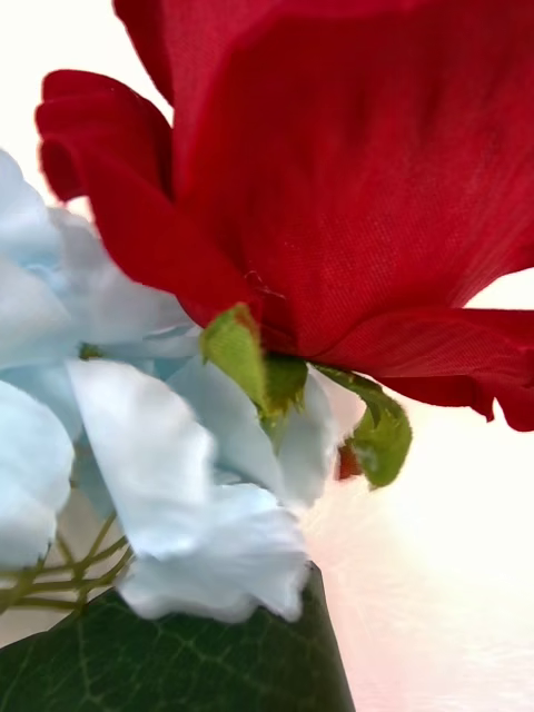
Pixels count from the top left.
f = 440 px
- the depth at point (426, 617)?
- approx. 13.0 cm
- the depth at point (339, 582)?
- approx. 12.9 cm
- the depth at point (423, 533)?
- approx. 13.0 cm
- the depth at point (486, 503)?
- approx. 13.0 cm
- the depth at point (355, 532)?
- approx. 12.9 cm
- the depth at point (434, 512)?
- approx. 13.0 cm
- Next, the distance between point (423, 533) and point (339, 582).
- approx. 2.9 cm
